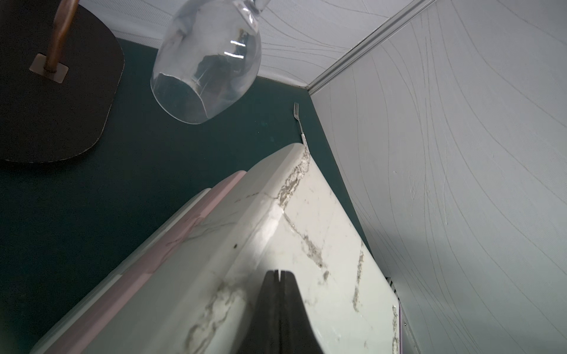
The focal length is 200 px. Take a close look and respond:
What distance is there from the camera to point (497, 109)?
1.578 feet

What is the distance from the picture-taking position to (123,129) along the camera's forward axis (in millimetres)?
268

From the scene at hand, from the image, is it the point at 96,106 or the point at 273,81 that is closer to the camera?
the point at 96,106

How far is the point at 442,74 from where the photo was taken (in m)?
0.53

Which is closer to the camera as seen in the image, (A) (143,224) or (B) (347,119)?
(A) (143,224)

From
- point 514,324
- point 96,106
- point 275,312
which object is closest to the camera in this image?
point 275,312

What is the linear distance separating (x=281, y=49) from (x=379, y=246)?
25.81 inches

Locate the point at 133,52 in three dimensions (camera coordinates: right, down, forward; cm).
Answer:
(-23.0, -17.7, 30.9)

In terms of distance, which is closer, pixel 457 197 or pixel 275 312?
pixel 275 312

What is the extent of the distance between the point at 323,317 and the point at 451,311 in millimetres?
749

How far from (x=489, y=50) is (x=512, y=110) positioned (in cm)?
14.5

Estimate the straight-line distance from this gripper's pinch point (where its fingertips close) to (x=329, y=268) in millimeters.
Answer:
50

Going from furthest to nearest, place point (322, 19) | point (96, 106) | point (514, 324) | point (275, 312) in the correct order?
1. point (514, 324)
2. point (322, 19)
3. point (96, 106)
4. point (275, 312)

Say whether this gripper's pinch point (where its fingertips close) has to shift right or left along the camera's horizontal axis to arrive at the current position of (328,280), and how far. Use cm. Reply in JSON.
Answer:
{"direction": "right", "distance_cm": 3.1}

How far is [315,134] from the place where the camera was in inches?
25.07

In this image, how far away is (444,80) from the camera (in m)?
0.53

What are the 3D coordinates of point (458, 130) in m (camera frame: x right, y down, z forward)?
(0.471, -0.105, 0.523)

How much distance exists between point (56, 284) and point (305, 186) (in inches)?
10.18

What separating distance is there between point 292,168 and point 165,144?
250mm

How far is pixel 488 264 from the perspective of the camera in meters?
0.52

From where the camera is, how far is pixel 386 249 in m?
0.68

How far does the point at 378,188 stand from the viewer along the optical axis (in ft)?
2.17

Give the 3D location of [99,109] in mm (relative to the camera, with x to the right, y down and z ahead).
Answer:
(-222, -73, 242)

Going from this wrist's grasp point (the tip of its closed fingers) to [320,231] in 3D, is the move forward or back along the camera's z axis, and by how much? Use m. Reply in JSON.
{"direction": "forward", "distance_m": 0.041}

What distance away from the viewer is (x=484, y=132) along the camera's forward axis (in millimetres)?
498

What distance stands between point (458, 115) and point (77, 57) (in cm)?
76.6

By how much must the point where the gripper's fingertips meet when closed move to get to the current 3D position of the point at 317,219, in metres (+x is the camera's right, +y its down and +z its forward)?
(0.025, -0.020, 0.043)
